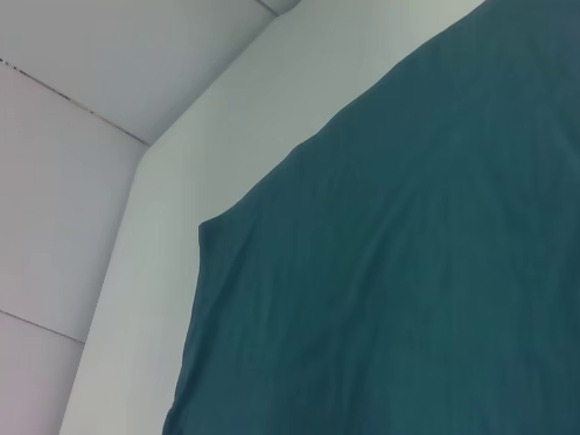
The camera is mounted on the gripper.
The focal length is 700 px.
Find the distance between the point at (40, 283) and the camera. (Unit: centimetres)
107.5

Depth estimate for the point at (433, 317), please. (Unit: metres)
0.458

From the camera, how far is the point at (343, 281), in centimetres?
56.8

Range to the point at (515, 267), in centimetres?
42.1

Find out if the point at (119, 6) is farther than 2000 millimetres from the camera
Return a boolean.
false

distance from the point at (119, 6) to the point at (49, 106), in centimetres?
24.1

